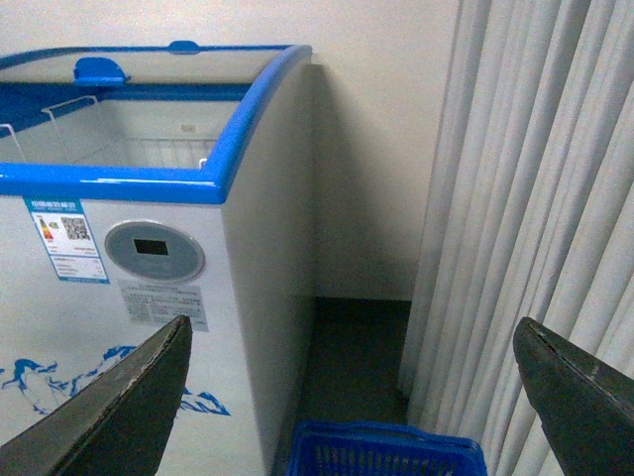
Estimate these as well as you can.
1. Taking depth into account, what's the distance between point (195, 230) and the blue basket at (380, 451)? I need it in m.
It comes to 0.54 m.
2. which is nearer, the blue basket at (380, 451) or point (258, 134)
Going with point (258, 134).
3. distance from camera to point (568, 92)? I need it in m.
It's about 0.38 m away.
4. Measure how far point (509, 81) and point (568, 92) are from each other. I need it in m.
The distance is about 0.11 m.
